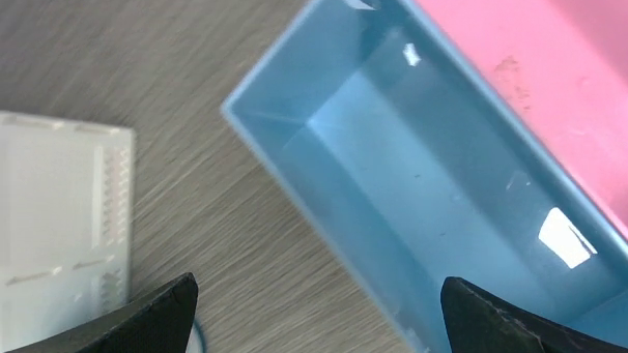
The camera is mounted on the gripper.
The TCP must translate sideways to align with the white organiser located at column 62, row 211, by 15 centimeters left.
From the hand's current position, the pink bin located at column 560, row 97 is to the right.
To be level with the pink bin located at column 560, row 97, the gripper must still advance 8 centimeters.
Along the tool axis, the white organiser located at column 62, row 211 sits beyond the tool tip by 7 centimeters.
